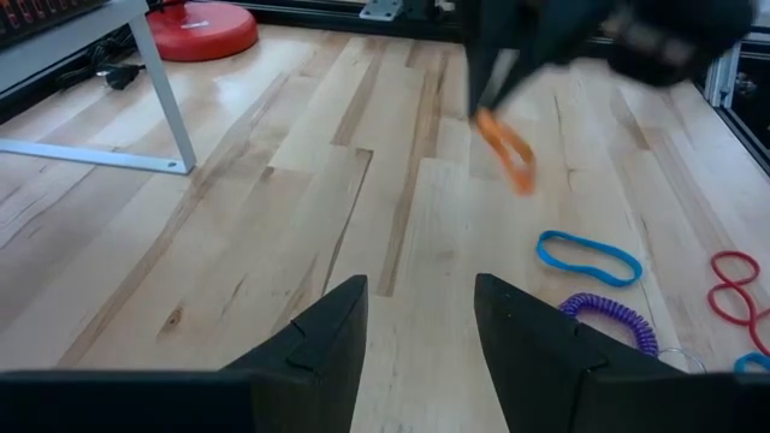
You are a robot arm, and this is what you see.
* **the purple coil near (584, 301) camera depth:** 24.9cm
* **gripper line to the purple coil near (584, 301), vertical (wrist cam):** down: 7.9cm
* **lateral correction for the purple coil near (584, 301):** right
